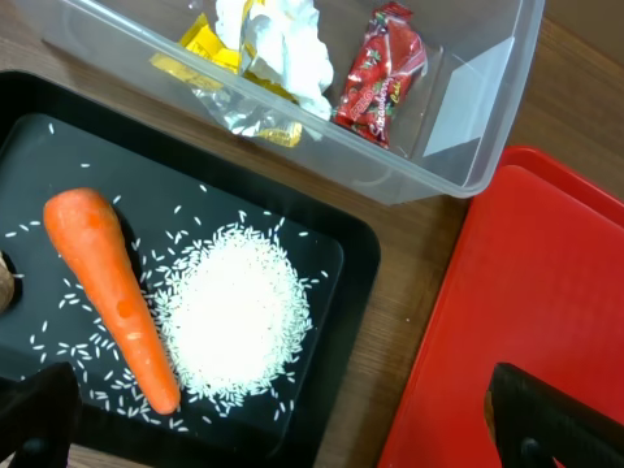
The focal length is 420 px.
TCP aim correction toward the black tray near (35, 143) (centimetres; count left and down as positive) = (+16.6, -0.5)
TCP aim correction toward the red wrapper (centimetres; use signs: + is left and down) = (-8.0, -5.2)
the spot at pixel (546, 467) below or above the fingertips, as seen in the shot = below
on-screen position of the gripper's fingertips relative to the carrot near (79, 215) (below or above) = below
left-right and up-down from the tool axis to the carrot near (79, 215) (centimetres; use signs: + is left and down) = (+11.9, +2.4)
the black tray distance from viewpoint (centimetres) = 27.7
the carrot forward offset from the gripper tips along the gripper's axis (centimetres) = 15.3
